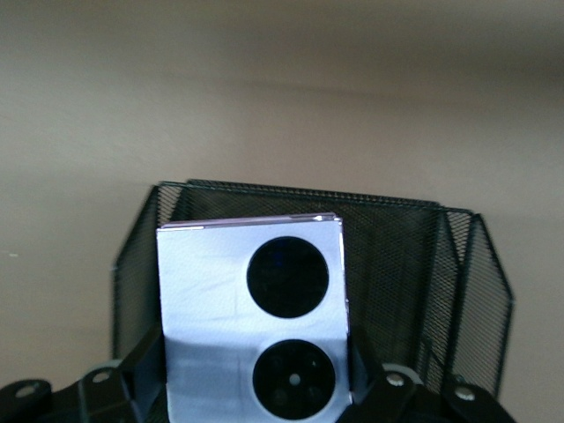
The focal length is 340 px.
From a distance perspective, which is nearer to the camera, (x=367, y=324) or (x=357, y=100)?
(x=357, y=100)

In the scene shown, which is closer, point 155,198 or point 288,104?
point 155,198

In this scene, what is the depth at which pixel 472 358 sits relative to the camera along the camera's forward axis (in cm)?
24.6

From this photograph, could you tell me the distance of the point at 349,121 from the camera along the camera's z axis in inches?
12.51

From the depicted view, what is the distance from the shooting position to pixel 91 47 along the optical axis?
12.25 inches

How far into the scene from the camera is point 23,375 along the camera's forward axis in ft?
1.142

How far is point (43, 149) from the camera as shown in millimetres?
322

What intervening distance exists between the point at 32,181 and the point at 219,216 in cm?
18.5

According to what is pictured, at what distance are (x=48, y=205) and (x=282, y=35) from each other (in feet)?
0.903

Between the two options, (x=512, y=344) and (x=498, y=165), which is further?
(x=512, y=344)

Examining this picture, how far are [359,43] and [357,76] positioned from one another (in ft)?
0.095

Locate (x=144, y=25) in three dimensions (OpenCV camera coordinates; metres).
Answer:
(-0.128, -0.171, 0.309)

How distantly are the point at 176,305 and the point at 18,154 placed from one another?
296 millimetres

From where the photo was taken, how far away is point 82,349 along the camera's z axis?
1.131ft

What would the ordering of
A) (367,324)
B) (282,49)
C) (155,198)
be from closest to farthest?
(155,198), (282,49), (367,324)

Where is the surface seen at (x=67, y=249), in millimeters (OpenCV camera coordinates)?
(-213, 36, 333)

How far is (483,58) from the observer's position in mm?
311

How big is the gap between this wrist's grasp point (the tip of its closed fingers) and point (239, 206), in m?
0.175

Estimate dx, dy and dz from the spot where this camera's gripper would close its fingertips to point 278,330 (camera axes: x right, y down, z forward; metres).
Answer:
(0.008, -0.013, -0.028)

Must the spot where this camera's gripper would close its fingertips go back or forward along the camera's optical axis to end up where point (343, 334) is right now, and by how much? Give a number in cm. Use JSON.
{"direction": "back", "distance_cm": 2.9}

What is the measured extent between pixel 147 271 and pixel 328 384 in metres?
0.162

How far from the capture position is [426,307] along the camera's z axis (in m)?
0.337

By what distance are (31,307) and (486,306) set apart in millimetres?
410

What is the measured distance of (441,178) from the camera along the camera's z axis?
324 millimetres

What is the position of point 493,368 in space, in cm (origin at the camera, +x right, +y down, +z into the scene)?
(13.6, 10.1, 21.9)

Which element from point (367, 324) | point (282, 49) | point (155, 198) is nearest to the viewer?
point (155, 198)

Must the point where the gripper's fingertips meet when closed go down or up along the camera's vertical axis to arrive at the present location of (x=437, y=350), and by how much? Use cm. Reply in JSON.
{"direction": "down", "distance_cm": 6.5}
